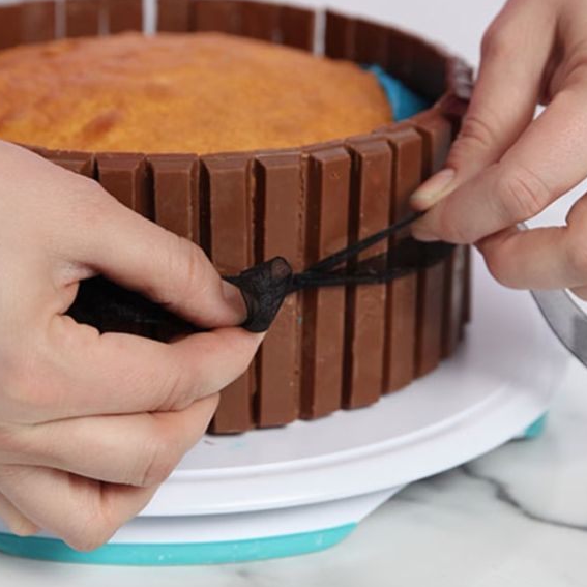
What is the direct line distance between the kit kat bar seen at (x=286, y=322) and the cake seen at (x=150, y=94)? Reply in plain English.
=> Close to 0.11 m.
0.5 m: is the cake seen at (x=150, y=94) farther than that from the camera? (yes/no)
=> yes
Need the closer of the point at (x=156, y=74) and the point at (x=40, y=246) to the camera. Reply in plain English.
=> The point at (x=40, y=246) is nearer the lens.
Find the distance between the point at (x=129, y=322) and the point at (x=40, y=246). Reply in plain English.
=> Roughly 0.06 m.
